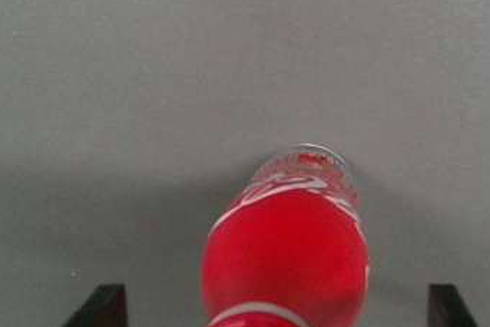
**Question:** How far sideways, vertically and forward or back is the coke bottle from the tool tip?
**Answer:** 0.2 inches to the right, then 0.5 inches up, then 0.2 inches back

